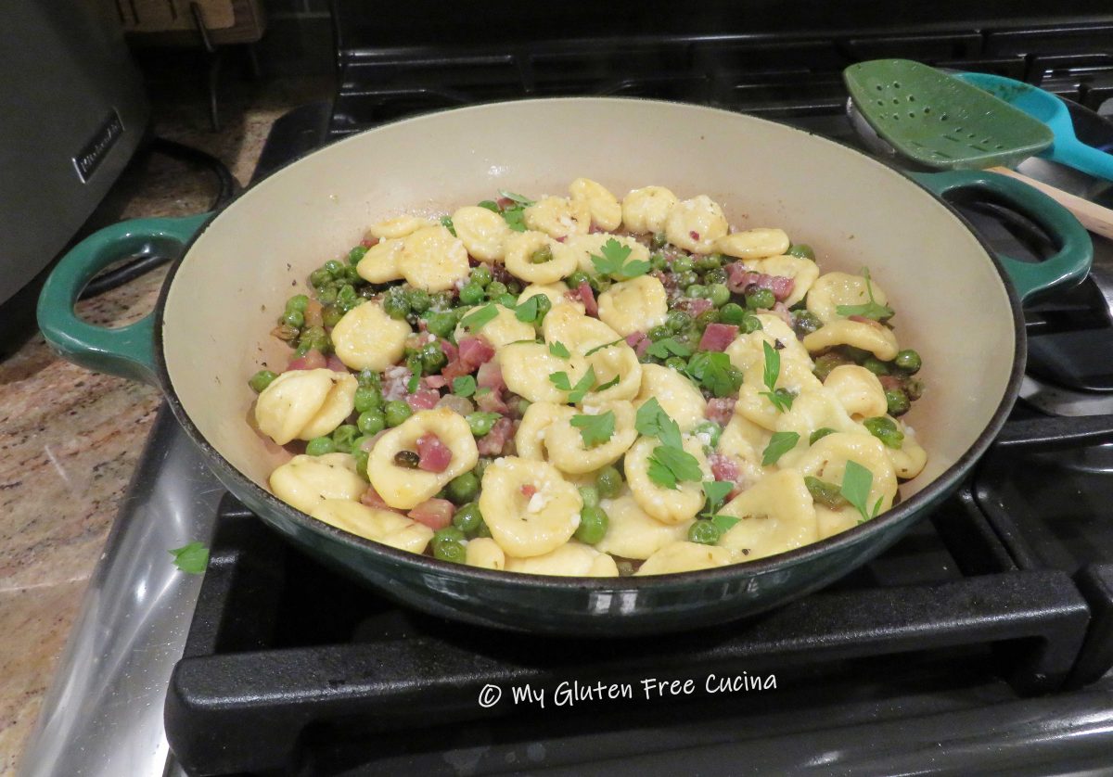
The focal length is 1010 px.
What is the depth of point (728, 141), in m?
0.430
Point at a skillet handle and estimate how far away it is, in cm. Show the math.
Pixel: (1034, 210)
Opposite edges: (909, 172), (1083, 277)
Size in the image = sqrt((1083 - 909)**2 + (277 - 172)**2) = 203 px
Actual size ~ 7.0 cm
Depth = focal length * actual size / size in the image = 1010 * 7.0 / 203 = 34.8 cm
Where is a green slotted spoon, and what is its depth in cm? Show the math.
Pixel: (942, 117)
Opposite edges: (842, 79), (1041, 150)
Size in the image = sqrt((1041 - 842)**2 + (150 - 79)**2) = 211 px
Actual size ~ 9.8 cm
Depth = focal length * actual size / size in the image = 1010 * 9.8 / 211 = 46.9 cm
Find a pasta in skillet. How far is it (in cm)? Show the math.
Pixel: (588, 389)
Opposite edges: (254, 378), (916, 395)
Size in the image = sqrt((916 - 254)**2 + (395 - 378)**2) = 662 px
Actual size ~ 24.0 cm
Depth = focal length * actual size / size in the image = 1010 * 24.0 / 662 = 36.6 cm
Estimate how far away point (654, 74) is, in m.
0.536
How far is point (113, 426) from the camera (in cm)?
41.9
